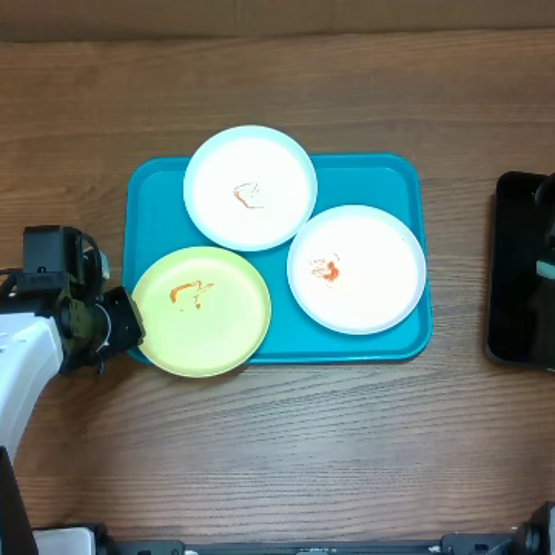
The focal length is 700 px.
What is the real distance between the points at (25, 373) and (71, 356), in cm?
25.8
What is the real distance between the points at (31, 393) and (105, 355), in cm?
23.6
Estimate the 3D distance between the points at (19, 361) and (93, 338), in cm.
20.1
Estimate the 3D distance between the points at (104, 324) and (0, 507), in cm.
35.1
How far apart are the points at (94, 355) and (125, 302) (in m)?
0.068
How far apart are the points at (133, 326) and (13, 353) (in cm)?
24.5
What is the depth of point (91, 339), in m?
0.744
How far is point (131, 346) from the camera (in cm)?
81.0
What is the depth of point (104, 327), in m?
0.766
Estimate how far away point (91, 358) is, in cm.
79.8
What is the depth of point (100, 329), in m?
0.759
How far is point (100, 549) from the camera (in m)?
0.699
